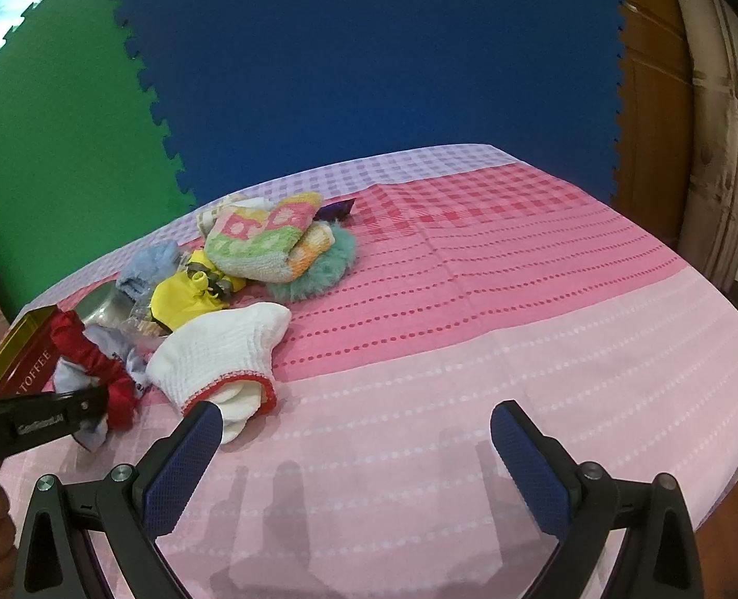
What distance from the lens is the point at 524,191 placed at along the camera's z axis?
0.317m

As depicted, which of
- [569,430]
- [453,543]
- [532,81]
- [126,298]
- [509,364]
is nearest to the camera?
[453,543]

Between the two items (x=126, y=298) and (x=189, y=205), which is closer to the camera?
(x=126, y=298)

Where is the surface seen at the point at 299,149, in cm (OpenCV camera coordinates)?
(-11.6, -25.7, 49.9)

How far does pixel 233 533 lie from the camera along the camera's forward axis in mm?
103

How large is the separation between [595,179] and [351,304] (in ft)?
2.364

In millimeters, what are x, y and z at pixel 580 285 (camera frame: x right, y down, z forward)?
(142, -11, 183)

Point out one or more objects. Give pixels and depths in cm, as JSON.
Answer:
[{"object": "white glove", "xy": [219, 358], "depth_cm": 15.5}]

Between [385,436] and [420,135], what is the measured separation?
1.704 ft

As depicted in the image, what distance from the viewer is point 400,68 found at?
43.5cm

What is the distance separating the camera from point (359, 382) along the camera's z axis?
6.33 inches

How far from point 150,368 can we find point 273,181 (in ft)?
1.394

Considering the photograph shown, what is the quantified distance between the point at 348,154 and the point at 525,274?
0.414 metres

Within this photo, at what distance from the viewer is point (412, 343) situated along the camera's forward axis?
175 millimetres

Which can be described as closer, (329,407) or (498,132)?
(329,407)

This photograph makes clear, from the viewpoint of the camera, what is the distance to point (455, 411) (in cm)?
13.7

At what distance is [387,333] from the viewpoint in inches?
7.28

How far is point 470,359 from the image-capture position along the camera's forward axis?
158mm
